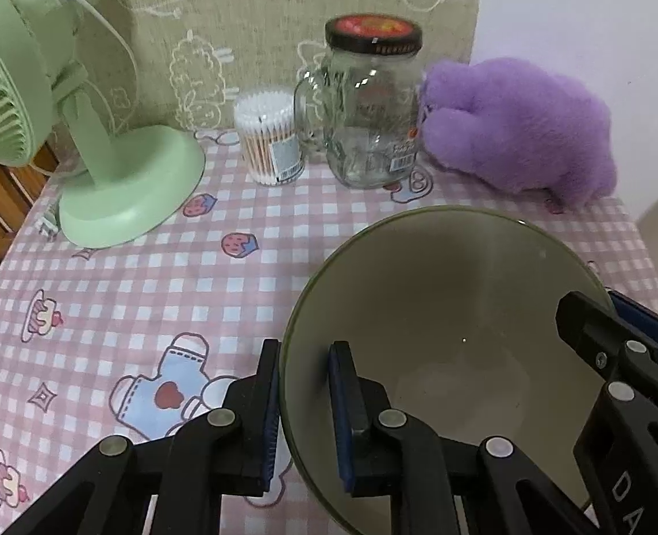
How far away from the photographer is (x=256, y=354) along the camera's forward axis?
225 mm

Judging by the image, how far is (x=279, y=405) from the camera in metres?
0.10

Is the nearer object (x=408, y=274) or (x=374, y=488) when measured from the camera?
(x=374, y=488)

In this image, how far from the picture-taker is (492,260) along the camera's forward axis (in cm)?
13.7

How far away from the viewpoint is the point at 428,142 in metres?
0.29

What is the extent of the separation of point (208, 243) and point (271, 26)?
8.50 inches

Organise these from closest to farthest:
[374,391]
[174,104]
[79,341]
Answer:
[374,391] < [79,341] < [174,104]

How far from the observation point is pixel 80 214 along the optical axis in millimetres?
276

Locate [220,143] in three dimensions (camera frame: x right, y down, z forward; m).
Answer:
(-0.115, -0.133, 0.352)

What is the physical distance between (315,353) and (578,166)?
0.31m

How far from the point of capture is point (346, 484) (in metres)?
0.07

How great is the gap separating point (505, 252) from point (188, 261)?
229mm

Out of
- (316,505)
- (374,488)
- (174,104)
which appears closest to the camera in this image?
(374,488)

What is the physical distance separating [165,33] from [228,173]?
0.556ft

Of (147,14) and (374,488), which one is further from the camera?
(147,14)

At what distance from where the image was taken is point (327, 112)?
25.4cm

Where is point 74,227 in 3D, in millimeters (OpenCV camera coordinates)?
(-244, -38, 275)

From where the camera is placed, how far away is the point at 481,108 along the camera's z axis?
27.7cm

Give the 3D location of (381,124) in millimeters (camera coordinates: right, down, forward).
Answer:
(40, -106, 247)

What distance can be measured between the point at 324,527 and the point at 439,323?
0.13m

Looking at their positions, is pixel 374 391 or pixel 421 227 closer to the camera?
pixel 374 391

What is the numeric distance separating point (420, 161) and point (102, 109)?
0.32 m

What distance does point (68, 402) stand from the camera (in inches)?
7.72
